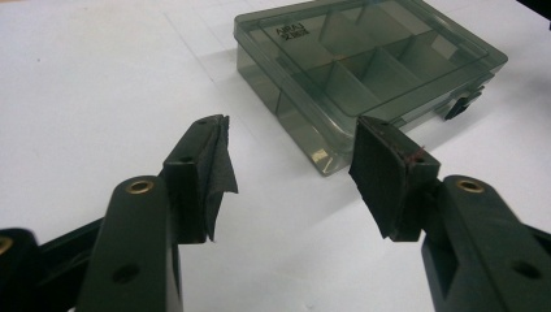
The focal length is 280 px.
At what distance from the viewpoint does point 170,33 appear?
26.1cm

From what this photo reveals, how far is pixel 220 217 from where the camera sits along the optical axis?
0.171m

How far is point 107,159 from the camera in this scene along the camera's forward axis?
0.180 m

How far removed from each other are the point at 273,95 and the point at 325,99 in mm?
50

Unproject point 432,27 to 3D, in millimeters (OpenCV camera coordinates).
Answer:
(149, -123, 268)

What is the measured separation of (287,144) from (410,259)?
11.1 centimetres

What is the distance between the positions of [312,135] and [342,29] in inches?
4.75

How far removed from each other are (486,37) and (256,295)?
43.4 cm

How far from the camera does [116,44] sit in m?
0.239

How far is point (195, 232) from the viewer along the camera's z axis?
85mm

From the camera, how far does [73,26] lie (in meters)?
0.243

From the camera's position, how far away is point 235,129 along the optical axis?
0.693ft

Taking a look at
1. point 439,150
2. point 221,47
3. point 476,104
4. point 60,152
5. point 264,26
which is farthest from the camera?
point 476,104

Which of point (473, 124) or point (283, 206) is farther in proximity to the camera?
point (473, 124)

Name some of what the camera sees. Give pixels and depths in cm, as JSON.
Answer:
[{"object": "box", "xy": [371, 72], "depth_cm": 24.3}]

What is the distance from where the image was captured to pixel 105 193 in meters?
0.167

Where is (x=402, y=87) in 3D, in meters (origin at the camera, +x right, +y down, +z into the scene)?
(0.101, -0.055, 0.226)

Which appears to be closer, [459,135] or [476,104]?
[459,135]
